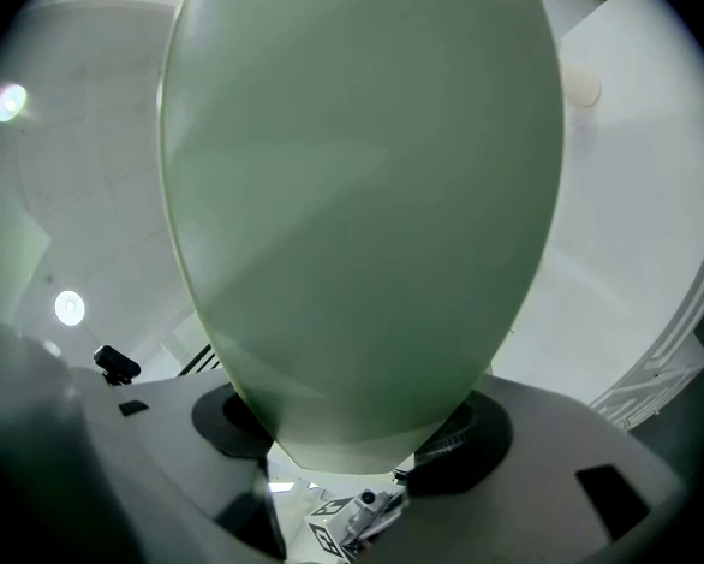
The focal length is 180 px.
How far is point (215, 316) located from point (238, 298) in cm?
1.1

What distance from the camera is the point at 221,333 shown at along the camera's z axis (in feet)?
0.156

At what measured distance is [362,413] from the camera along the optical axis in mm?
65

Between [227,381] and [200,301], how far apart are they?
0.047m

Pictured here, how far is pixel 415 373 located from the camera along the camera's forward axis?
0.055 meters

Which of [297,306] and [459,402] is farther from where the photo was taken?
[459,402]

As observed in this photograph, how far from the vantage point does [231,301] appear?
0.043 metres

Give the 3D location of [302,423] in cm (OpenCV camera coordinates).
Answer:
(-2.2, 6.4, 7.0)

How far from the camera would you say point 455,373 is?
5.6cm

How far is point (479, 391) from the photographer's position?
64 millimetres

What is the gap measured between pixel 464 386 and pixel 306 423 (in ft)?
0.223

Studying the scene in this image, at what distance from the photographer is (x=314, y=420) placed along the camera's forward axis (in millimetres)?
68

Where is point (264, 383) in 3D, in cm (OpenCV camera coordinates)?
(-3.0, 3.6, 5.7)

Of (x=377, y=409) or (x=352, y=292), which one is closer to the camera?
(x=352, y=292)

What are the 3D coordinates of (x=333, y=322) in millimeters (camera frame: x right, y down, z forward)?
(-5, 10, 46)

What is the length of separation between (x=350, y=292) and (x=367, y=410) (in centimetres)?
5.3

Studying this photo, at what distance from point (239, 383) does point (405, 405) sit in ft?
0.208

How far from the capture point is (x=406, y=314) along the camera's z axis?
0.046 metres

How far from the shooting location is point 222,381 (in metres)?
0.066

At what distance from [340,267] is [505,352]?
700 mm
